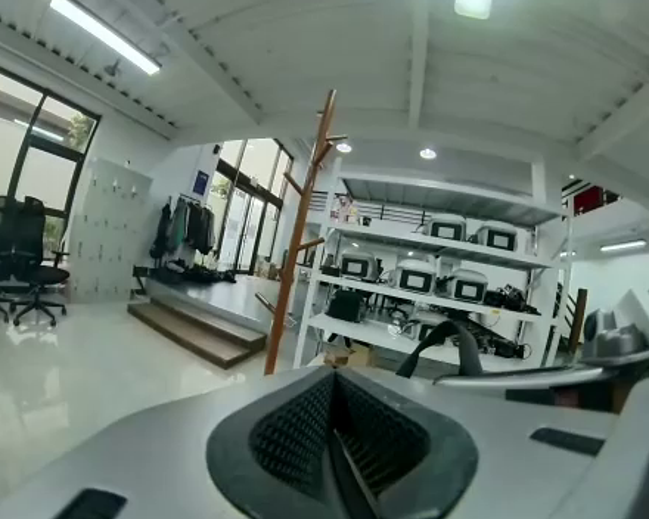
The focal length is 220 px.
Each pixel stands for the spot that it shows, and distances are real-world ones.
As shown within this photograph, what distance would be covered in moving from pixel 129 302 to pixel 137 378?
1857mm

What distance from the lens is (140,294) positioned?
3020mm

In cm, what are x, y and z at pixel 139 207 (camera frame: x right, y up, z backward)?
(-259.9, 73.9, -257.3)

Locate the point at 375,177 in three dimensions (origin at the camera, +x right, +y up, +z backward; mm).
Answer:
(388, 629, -1623)

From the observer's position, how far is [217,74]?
1.729m

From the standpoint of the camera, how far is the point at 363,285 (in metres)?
1.576

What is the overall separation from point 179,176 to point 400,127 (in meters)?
3.648

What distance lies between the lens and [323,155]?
633 millimetres

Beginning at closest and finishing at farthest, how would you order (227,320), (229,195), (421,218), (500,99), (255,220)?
(500,99)
(227,320)
(229,195)
(255,220)
(421,218)

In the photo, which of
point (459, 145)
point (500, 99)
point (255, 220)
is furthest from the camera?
point (255, 220)

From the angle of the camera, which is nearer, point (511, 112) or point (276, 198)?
point (511, 112)

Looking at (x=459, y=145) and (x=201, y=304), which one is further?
(x=201, y=304)

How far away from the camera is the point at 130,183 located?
2366 mm

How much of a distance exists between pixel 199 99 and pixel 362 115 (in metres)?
2.074

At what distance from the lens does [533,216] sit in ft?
4.665

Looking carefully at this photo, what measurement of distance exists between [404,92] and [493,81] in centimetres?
80.0

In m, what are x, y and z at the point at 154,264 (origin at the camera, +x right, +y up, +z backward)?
(-2.903, -0.085, -3.271)

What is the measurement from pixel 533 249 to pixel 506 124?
1301 millimetres

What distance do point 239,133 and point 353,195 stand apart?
1.918 metres

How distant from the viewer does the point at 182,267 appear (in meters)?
3.604

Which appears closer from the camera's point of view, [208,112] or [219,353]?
[219,353]

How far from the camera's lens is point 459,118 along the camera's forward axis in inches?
73.62

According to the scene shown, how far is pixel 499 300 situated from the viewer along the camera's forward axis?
1.511 metres
